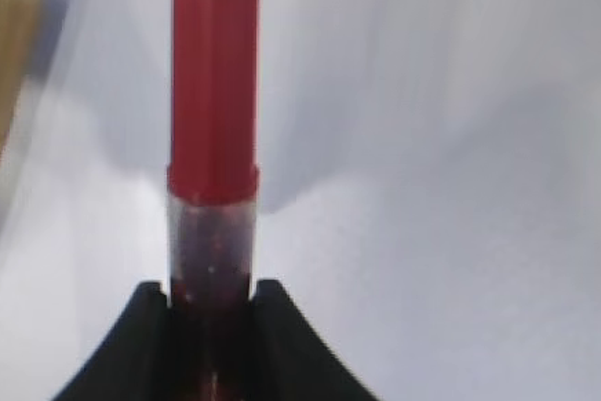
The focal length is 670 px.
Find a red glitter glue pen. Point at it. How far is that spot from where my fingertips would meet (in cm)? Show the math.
Where the fingertips would meet: at (204, 300), depth ≈ 12.1 cm
Red glitter glue pen: at (212, 171), depth ≈ 9.4 cm
Ahead = object depth − fingertip depth = 9.4 − 12.1 = -2.7 cm
Right of the fingertips ≈ 0.1 cm
Down from the fingertips ≈ -2.4 cm
Straight-line distance = √(ahead² + right² + down²) = √((-2.7)² + 0.1² + (-2.4)²) = 3.6 cm
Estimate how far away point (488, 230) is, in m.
0.150
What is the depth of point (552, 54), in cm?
13.4
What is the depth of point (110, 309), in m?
0.159
